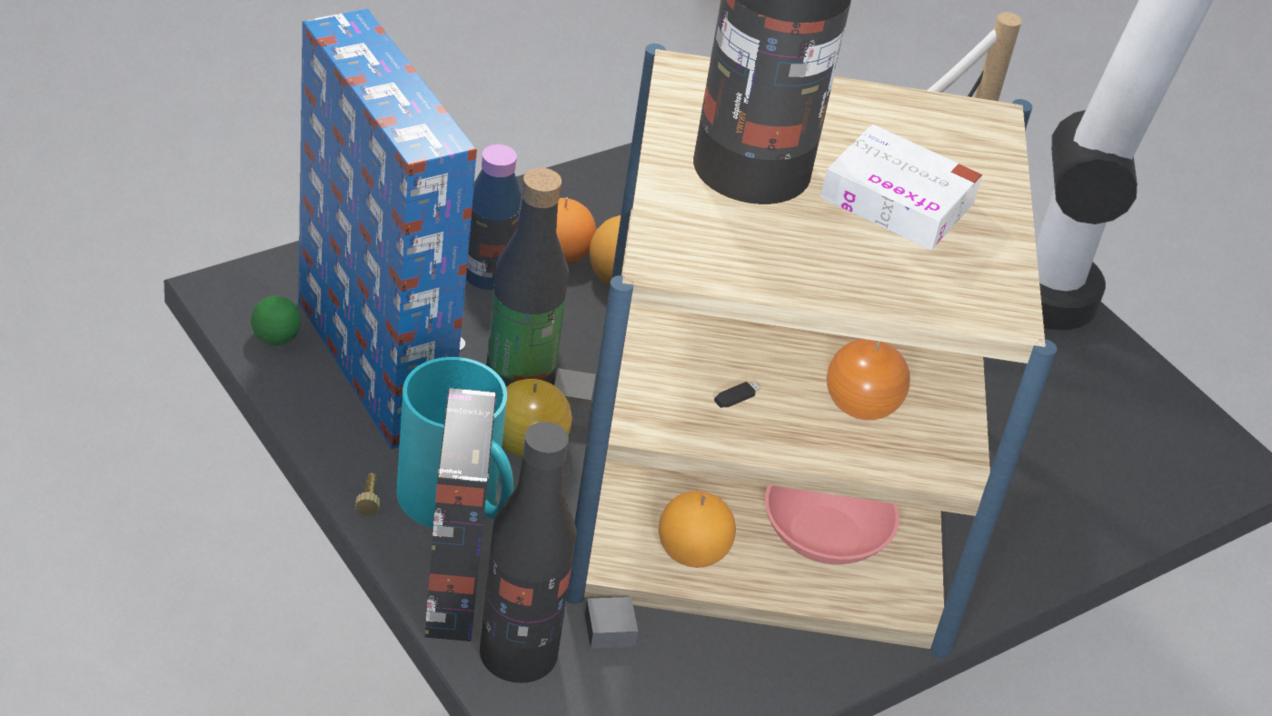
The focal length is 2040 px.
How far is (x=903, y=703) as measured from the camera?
239.2 centimetres

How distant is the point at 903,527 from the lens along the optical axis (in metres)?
1.681

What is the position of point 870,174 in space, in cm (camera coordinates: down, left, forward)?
(-13.1, -16.9, 146.7)

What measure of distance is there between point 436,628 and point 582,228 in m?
0.467

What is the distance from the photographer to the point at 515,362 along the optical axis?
5.601ft

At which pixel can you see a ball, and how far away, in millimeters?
(275,320), 1744 millimeters

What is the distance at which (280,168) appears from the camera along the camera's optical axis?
2.987m

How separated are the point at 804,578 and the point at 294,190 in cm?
152.7

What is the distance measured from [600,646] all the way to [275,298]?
43.4cm

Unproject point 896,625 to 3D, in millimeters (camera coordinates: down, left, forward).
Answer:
(209, -204, 1601)

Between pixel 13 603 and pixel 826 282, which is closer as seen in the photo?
pixel 826 282

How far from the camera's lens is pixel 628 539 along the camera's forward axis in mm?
1633

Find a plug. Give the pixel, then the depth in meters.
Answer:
(736, 394), 1.536 meters

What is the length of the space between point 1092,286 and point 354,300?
27.58 inches

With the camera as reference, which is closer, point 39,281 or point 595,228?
point 595,228

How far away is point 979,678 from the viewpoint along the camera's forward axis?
7.987ft

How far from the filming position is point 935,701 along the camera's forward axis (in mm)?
2400

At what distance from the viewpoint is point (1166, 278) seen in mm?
3052

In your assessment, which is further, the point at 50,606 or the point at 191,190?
the point at 191,190
